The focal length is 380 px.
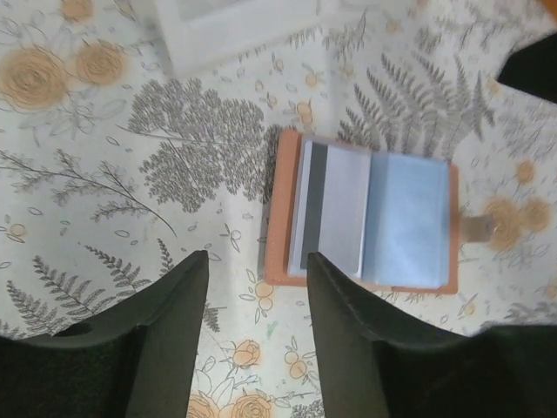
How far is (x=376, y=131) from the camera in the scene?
0.294m

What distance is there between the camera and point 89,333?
6.8 cm

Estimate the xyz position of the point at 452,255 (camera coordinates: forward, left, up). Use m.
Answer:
(0.298, -0.137, -0.037)

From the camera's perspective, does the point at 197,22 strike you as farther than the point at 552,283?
No

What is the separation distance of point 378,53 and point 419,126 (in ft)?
0.221

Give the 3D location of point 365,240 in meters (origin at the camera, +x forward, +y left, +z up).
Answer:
(0.272, -0.062, -0.023)

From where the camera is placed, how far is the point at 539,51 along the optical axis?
0.147 metres

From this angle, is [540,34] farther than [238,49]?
Yes

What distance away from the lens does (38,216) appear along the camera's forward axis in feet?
0.714

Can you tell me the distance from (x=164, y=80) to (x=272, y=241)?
12.9 cm

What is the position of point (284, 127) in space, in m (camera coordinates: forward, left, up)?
(0.271, -0.004, 0.059)

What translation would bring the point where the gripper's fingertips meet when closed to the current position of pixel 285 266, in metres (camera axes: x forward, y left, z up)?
(0.094, -0.013, -0.017)

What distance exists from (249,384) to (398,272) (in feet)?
0.425

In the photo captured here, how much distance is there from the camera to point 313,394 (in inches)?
10.20

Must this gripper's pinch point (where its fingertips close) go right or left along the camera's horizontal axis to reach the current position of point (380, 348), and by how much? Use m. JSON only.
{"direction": "right", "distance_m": 0.025}

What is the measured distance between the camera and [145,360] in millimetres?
71

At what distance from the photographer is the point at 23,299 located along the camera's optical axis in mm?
211

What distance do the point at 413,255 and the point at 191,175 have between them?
0.169 m

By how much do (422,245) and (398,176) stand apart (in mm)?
54

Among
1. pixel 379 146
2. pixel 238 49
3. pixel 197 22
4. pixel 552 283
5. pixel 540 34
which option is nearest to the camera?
pixel 197 22

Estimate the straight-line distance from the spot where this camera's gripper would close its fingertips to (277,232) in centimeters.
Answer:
9.6

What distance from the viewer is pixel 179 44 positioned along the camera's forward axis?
210 mm

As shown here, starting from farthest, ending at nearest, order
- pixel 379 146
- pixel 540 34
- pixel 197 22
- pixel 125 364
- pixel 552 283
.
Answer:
pixel 540 34, pixel 552 283, pixel 379 146, pixel 197 22, pixel 125 364

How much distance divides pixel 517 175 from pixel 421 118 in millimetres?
106

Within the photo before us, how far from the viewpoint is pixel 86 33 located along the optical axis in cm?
23.6

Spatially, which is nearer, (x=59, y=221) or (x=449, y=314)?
(x=59, y=221)

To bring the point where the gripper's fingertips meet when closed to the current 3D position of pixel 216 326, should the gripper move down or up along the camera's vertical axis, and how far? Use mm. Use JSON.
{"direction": "down", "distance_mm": 57}
